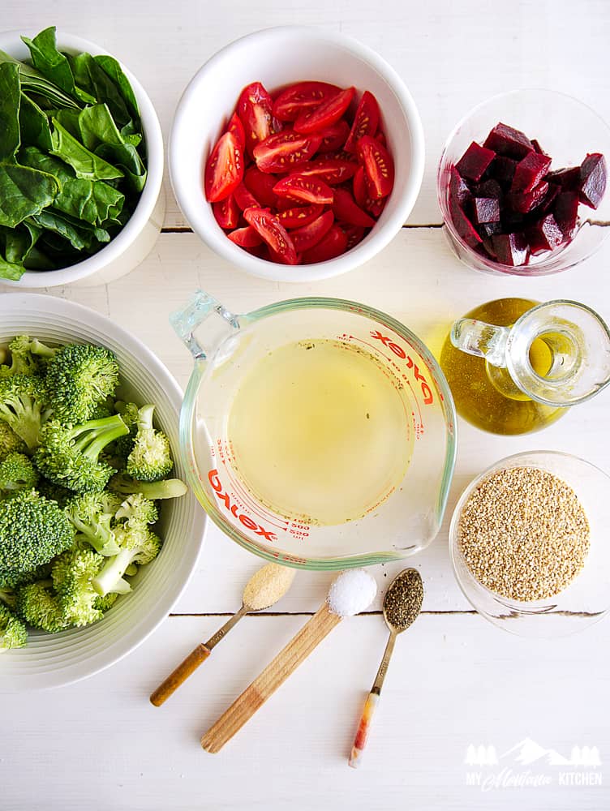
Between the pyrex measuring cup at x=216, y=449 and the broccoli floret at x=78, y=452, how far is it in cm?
roughly 6.7 cm
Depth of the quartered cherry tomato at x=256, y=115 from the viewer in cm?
roughly 48.6 cm
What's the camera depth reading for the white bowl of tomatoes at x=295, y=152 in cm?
roughly 48.3 cm
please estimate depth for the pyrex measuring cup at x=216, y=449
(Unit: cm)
roughly 48.3 cm
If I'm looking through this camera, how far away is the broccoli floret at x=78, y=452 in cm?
roughly 47.2 cm
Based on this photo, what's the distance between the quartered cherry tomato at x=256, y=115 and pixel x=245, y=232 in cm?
roughly 5.9 cm
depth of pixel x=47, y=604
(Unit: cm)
roughly 48.2 cm
